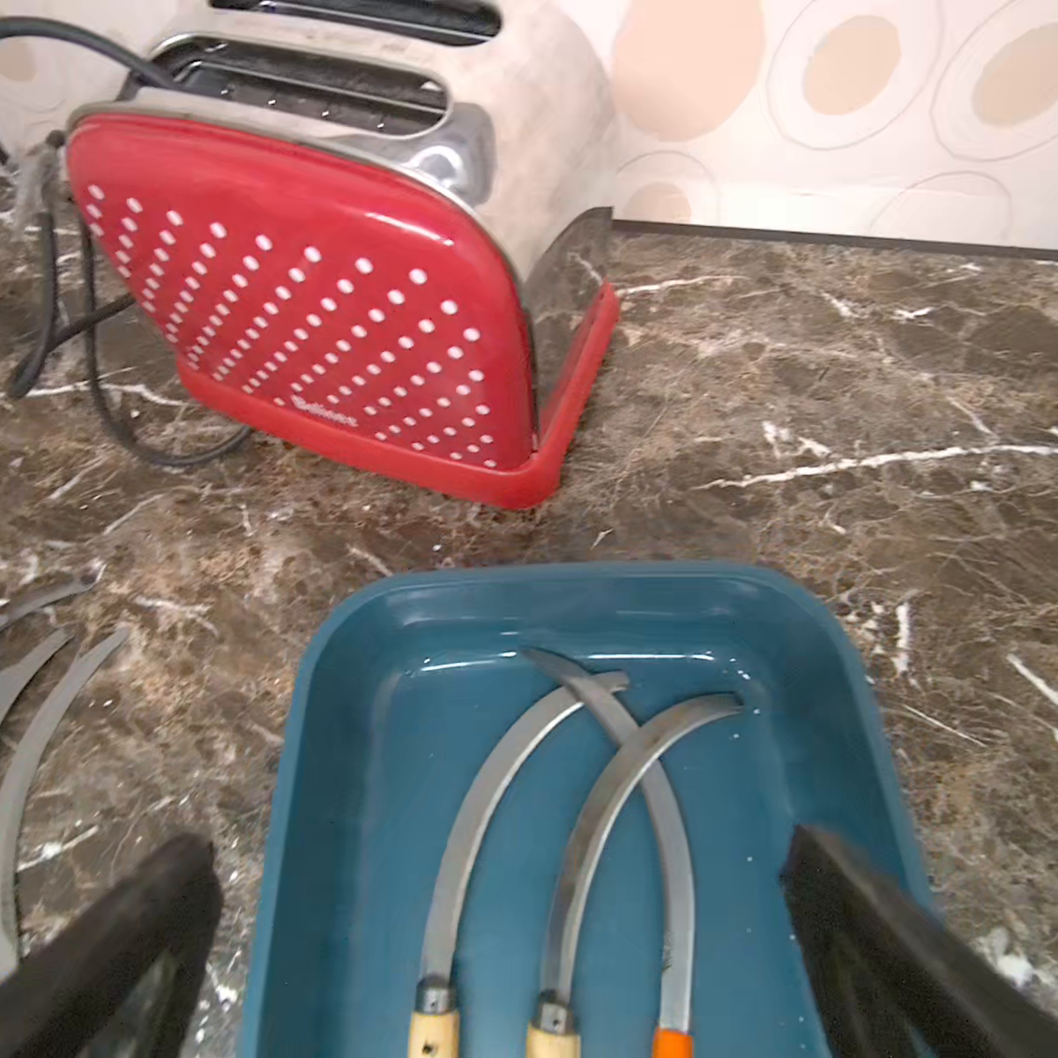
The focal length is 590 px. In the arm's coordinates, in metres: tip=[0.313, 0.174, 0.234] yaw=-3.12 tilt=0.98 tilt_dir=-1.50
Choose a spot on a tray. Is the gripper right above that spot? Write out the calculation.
Tray: pixel (418, 681)
Where the gripper would land: (535, 881)
Gap right in the image ~ -0.062 m
Gap up in the image ~ 0.089 m
Image right, in the arm's axes = (cos(yaw), sin(yaw)) = (cos(-3.12), sin(-3.12)) = (-1.000, -0.022)
Image up, in the arm's axes = (-sin(yaw), cos(yaw)) = (0.022, -1.000)
Move = gap right * image right + gap up * image up = -0.062 * (-1.000, -0.022) + 0.089 * (0.022, -1.000) = (0.064, -0.088) m
New position = tip + move = (0.313, 0.174) + (0.064, -0.088) = (0.377, 0.086) m
Distance to move = sqrt(0.064**2 + (-0.088)**2) = 0.109 m
Lined up (within 0.02 m)? 0.109 >= 0.02, so no
